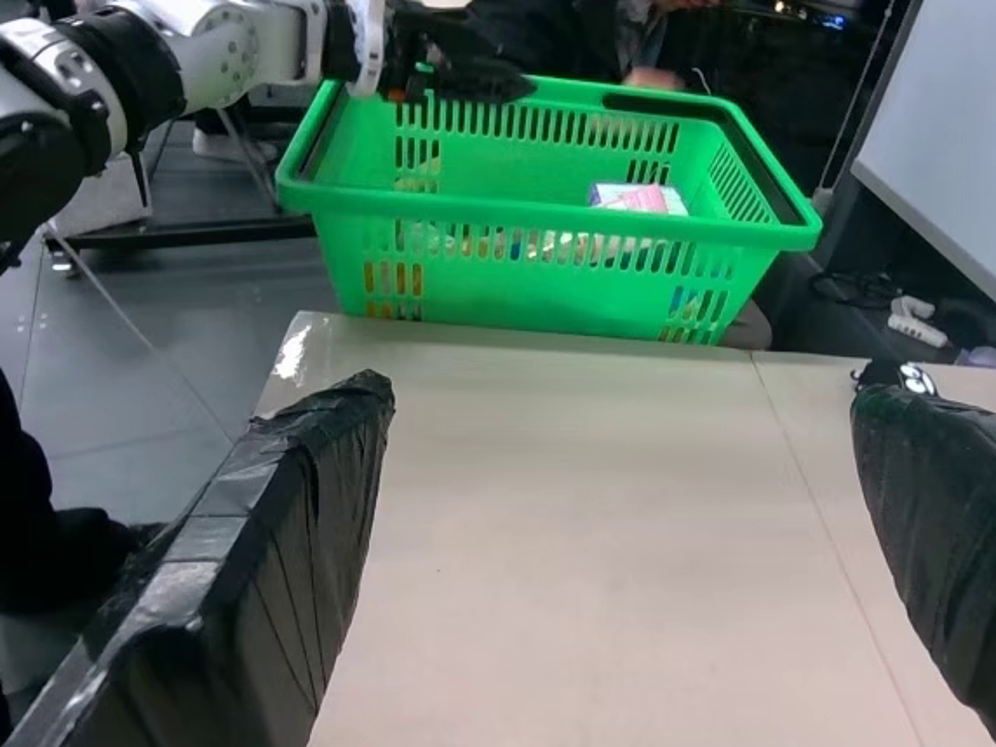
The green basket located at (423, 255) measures 0.398 metres across.
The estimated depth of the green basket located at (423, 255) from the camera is 0.537 metres.
